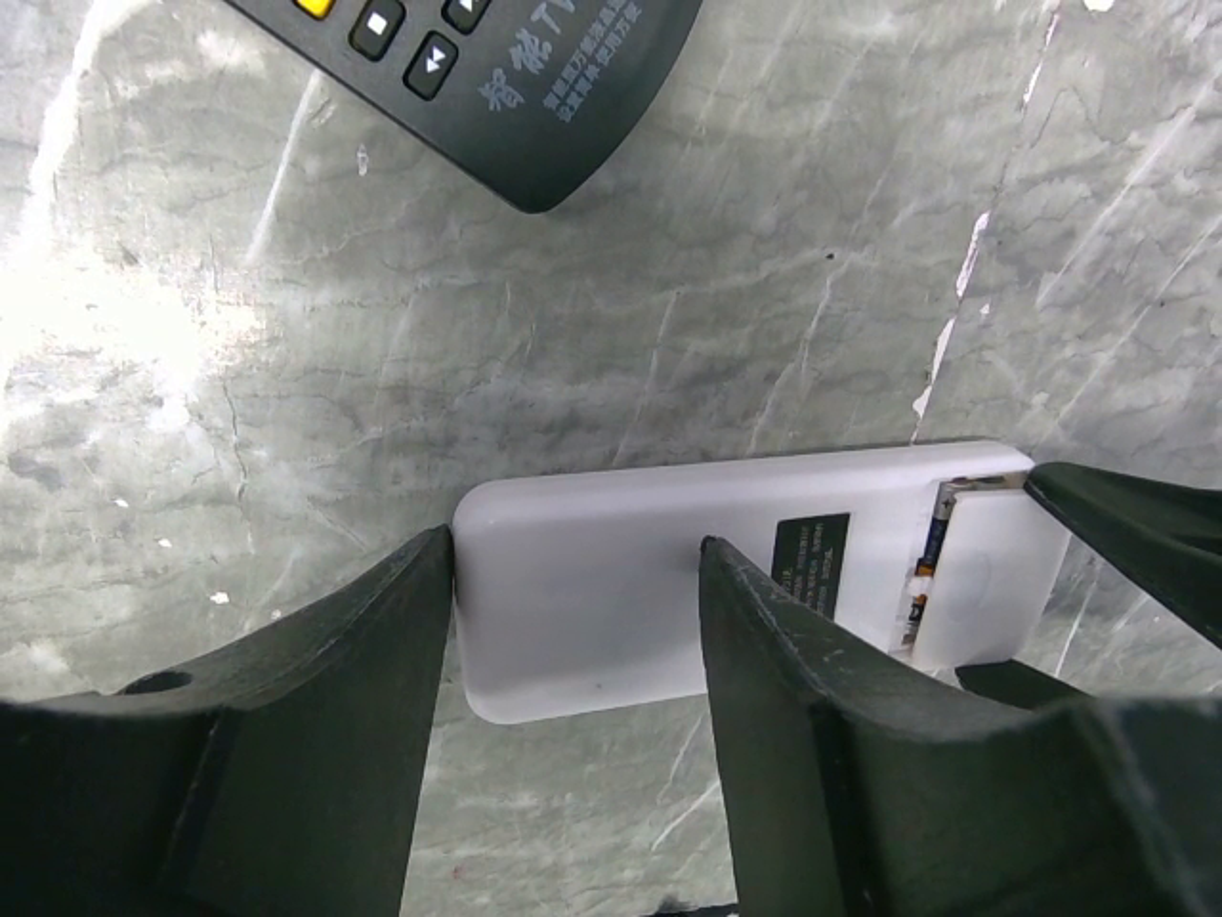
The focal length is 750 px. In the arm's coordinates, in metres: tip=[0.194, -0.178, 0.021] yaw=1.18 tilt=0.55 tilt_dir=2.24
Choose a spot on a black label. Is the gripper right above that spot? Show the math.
Black label: pixel (808, 554)
Spot straight below the gripper: (578, 552)
Offset right in the image ≈ 0.049 m
Offset up in the image ≈ -0.005 m
Image right, in the arm's axes = (cos(yaw), sin(yaw)) = (cos(1.18), sin(1.18)) = (0.381, 0.925)
Image up, in the arm's axes = (-sin(yaw), cos(yaw)) = (-0.925, 0.381)
Move = offset right × image right + offset up × image up = 0.049 × (0.381, 0.925) + (-0.005) × (-0.925, 0.381) = (0.023, 0.043) m
Goal = tip + move = (0.194, -0.178) + (0.023, 0.043) = (0.217, -0.135) m
Distance to move = √(0.023² + 0.043²) = 0.049 m
Lined up (within 0.02 m)? 0.049 ≥ 0.02, so no
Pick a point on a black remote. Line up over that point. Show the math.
Black remote: pixel (524, 90)
Spot straight below the gripper: (578, 552)
Offset right in the image ≈ -0.011 m
Offset up in the image ≈ 0.082 m
Image right, in the arm's axes = (cos(yaw), sin(yaw)) = (cos(1.18), sin(1.18)) = (0.381, 0.925)
Image up, in the arm's axes = (-sin(yaw), cos(yaw)) = (-0.925, 0.381)
Move = offset right × image right + offset up × image up = -0.011 × (0.381, 0.925) + 0.082 × (-0.925, 0.381) = (-0.080, 0.021) m
Goal = tip + move = (0.194, -0.178) + (-0.080, 0.021) = (0.114, -0.157) m
Distance to move = √((-0.080)² + 0.021²) = 0.083 m
Already lined up (within 0.02 m)? 0.083 ≥ 0.02, so no
